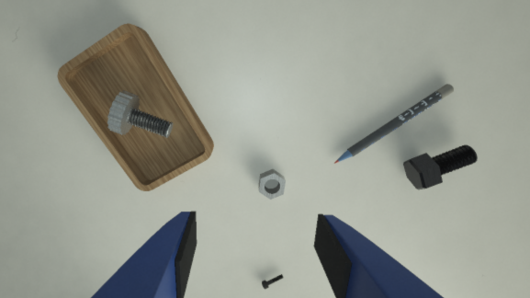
Gripper needs to face the bolt at (271, 281). What's the shift across and up/down? Use cm.
right 3.1, then down 16.9

Determine whether the bolt at (434, 167) is within 50 centimetres of the end-effector fingertips. (yes/no)
Yes

Could you estimate how far the tray at (140, 77) is from the fingertips of the gripper? Use cm.
20.1

What lateral offset separates the bolt at (129, 114) from the gripper's fingertips? Use cm.
left 10.4

The pen at (397, 121) is on the left or the right of the end effector?
right

